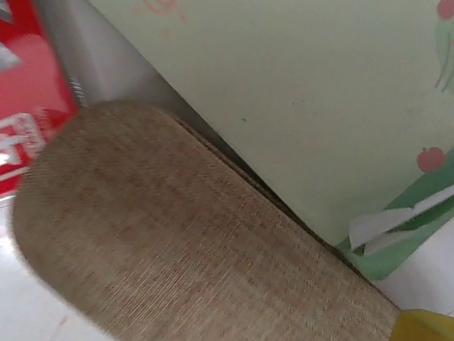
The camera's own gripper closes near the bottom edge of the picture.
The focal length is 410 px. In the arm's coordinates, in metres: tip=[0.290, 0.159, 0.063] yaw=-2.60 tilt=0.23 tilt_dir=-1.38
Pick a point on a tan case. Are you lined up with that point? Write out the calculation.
Tan case: at (196, 284)
Spot straight below the gripper: (184, 291)
Error right in the picture ≈ 0.003 m
Error up in the picture ≈ 0.003 m
Picture right, in the arm's axes = (cos(yaw), sin(yaw)) = (cos(-2.60), sin(-2.60)) = (-0.857, -0.516)
Picture up, in the arm's axes = (-sin(yaw), cos(yaw)) = (0.516, -0.857)
Move = error right · picture right + error up · picture up = 0.003 · (-0.857, -0.516) + 0.003 · (0.516, -0.857) = (-0.001, -0.004) m
Goal = tip + move = (0.290, 0.159) + (-0.001, -0.004) = (0.289, 0.155) m
Distance to move = √((-0.001)² + (-0.004)²) = 0.004 m
Lined up (within 0.02 m)? 0.004 < 0.02, so yes
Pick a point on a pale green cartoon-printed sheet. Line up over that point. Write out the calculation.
Pale green cartoon-printed sheet: at (320, 66)
Spot straight below the gripper: (184, 291)
Error right in the picture ≈ 0.039 m
Error up in the picture ≈ 0.058 m
Picture right, in the arm's axes = (cos(yaw), sin(yaw)) = (cos(-2.60), sin(-2.60)) = (-0.857, -0.516)
Picture up, in the arm's axes = (-sin(yaw), cos(yaw)) = (0.516, -0.857)
Move = error right · picture right + error up · picture up = 0.039 · (-0.857, -0.516) + 0.058 · (0.516, -0.857) = (-0.003, -0.070) m
Goal = tip + move = (0.290, 0.159) + (-0.003, -0.070) = (0.287, 0.089) m
Distance to move = √((-0.003)² + (-0.070)²) = 0.070 m
Lined up already (within 0.02 m)? 0.070 ≥ 0.02, so no
